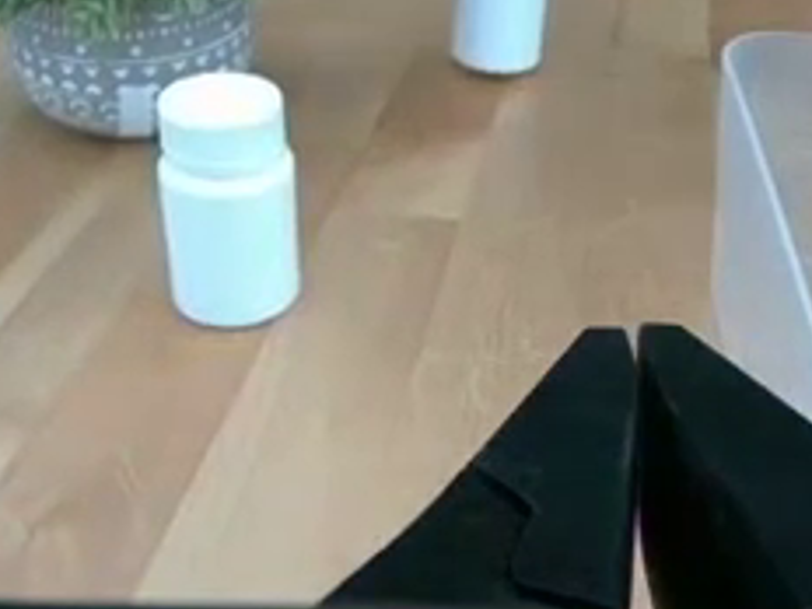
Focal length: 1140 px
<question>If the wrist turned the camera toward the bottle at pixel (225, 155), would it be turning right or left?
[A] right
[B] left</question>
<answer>[B] left</answer>
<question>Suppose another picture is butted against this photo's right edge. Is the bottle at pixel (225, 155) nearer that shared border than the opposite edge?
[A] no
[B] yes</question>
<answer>[A] no</answer>
